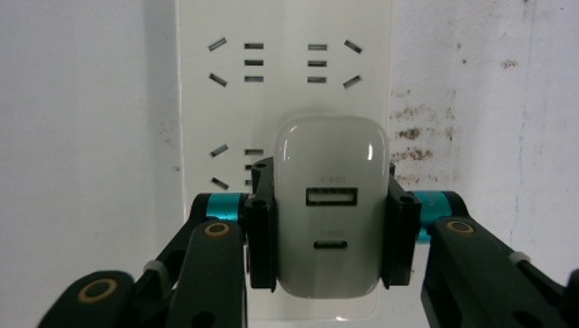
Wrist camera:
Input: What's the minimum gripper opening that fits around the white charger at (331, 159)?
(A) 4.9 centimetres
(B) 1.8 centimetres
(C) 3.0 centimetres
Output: (C)
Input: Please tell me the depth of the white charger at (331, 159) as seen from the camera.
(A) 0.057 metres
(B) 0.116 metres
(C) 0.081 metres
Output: (C)
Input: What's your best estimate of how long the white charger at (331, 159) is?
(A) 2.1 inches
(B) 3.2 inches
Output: (A)
